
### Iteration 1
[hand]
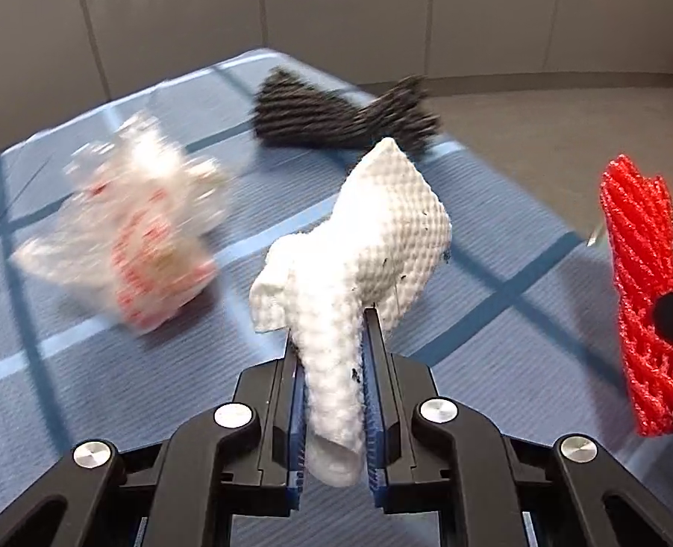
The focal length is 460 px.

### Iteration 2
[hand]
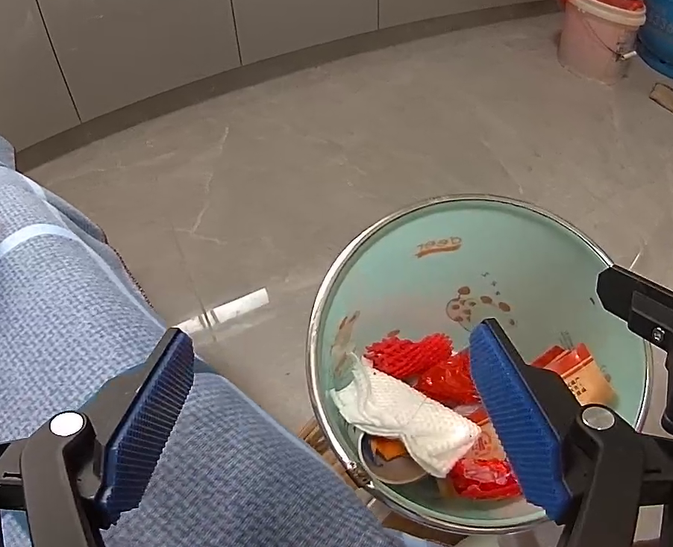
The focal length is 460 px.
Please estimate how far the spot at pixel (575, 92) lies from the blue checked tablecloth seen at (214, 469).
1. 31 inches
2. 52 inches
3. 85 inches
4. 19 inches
2

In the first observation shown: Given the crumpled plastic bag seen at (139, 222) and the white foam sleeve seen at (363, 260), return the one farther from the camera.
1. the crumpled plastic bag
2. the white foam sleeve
1

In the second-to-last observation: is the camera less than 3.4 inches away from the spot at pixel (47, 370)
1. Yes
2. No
2

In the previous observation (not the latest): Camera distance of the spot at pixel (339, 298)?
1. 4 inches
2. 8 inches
1

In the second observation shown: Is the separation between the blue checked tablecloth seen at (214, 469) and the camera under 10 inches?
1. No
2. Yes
2

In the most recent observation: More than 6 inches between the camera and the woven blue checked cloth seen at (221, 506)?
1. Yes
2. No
2

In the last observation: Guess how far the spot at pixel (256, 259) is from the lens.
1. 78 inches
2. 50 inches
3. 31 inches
3

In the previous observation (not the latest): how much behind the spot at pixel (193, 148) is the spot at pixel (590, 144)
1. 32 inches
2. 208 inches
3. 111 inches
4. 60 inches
1

